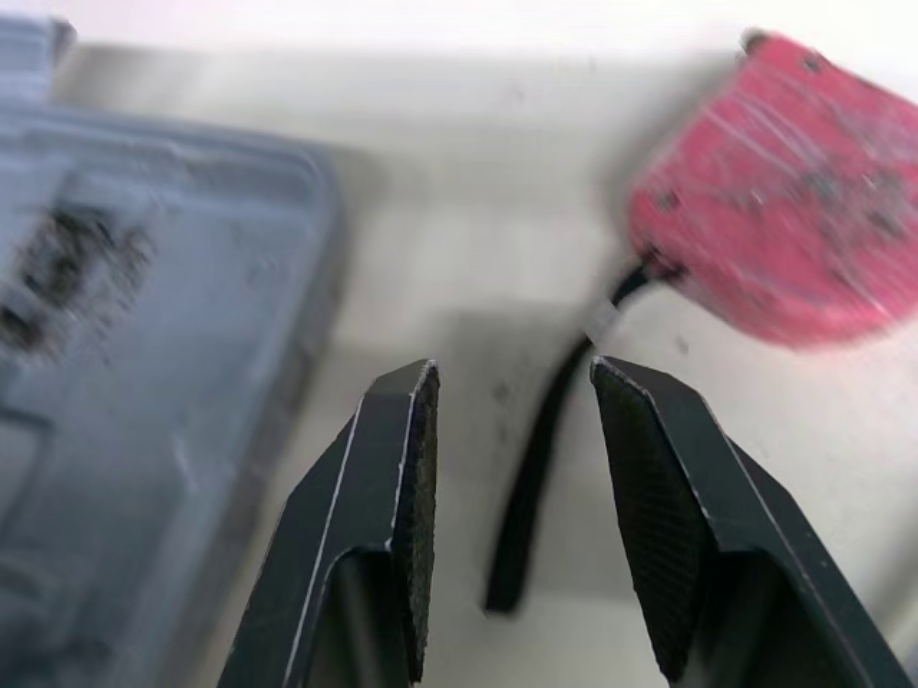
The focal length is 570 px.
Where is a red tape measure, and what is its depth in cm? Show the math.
Location: (782, 201)
Edge pixels: (734, 325), (865, 80)
Size in the image = sqrt((865 - 734)^2 + (325 - 80)^2) = 278 px
Real size: about 5.7 cm
Distance from the camera = focal length * real size / size in the image = 570 * 5.7 / 278 = 11.7 cm
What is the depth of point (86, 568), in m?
0.103
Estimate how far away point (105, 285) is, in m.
0.125
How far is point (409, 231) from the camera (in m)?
0.131
